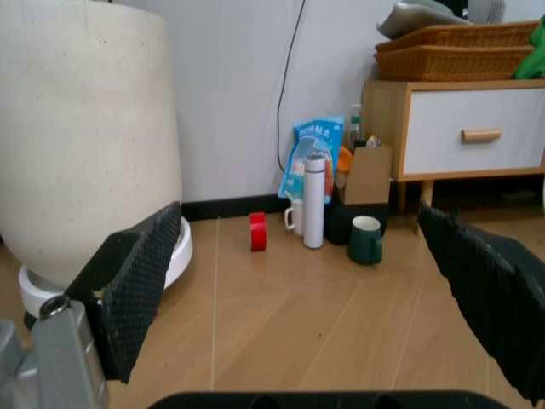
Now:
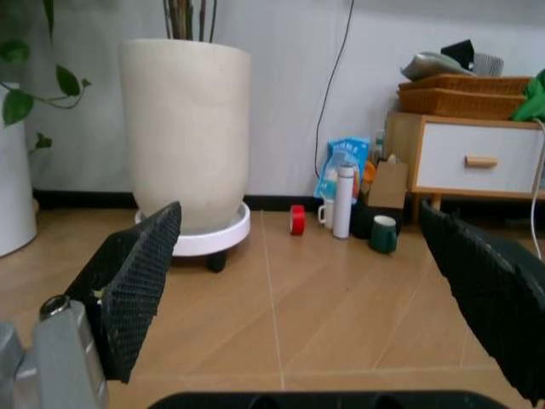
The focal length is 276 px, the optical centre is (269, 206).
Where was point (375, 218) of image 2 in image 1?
[355, 221]
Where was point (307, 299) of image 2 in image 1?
[263, 361]
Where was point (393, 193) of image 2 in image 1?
[375, 186]
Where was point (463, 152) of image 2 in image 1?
[459, 126]
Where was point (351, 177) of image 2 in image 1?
[321, 171]
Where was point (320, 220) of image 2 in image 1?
[288, 225]
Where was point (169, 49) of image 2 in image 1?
out of view
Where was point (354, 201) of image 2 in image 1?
[328, 199]
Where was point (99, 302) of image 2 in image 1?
on the gripper
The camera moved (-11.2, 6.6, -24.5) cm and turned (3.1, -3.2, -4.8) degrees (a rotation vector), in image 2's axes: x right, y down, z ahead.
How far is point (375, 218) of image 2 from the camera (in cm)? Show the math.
Match in image 1: (355, 221)
Lens distortion: small
With the camera's turn undone = (355, 221) rotated by (-3.1, 3.2, 4.8) degrees = (370, 244)
Parallax in y = 244 − 218 = 26 px
Pixels from centre = 244 − 206 = 38 px
Depth = (focal length × move down − pixels from centre × move ahead) / parallax = (276 × 6.6 − 38 × (-24.5)) / 26 = (1821.6 − (-931)) / 26 = 2752.6 / 26 = 105.9 cm
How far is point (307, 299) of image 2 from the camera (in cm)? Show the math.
Match in image 1: (263, 361)
Lens distortion: small, but non-square pixels can throw off triangulation
Depth ≈ 78.6 cm
